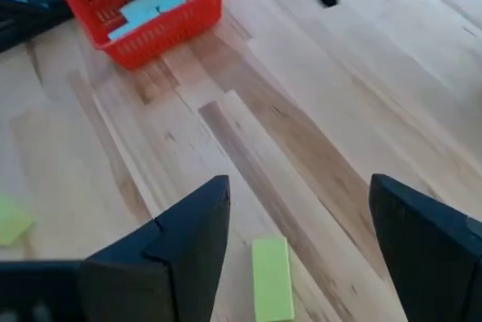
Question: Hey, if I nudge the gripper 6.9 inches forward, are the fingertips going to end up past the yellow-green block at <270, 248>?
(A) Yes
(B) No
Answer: A

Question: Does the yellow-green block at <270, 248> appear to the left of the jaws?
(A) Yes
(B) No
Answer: A

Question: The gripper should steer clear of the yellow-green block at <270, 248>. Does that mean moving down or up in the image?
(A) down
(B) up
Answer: B

